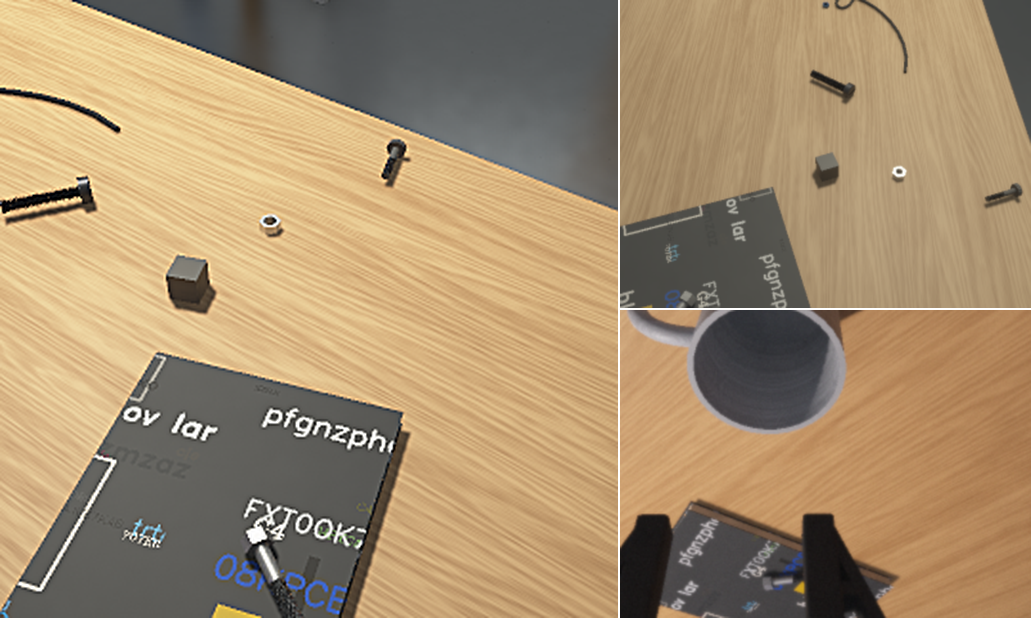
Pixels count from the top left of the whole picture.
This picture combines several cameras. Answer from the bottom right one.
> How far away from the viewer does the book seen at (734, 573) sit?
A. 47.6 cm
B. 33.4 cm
A. 47.6 cm
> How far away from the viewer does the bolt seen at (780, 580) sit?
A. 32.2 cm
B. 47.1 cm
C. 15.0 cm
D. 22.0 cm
B. 47.1 cm
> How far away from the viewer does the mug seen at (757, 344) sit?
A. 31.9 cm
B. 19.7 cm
A. 31.9 cm
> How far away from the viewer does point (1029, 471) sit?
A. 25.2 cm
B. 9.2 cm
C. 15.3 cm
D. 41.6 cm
D. 41.6 cm
